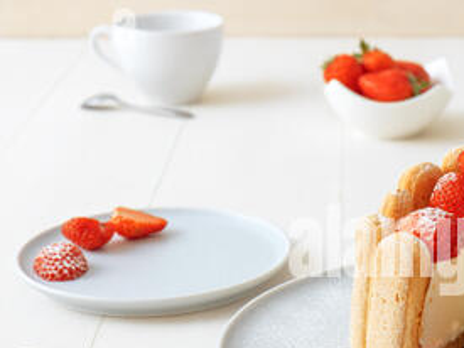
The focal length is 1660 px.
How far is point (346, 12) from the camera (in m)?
1.802
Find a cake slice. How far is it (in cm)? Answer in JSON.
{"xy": [420, 294], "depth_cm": 89.1}
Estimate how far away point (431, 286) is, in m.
0.899
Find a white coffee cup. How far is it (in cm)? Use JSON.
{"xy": [162, 53], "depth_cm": 145.7}
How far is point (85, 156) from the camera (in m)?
1.358
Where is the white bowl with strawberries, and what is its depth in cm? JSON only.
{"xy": [387, 92], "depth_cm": 137.2}
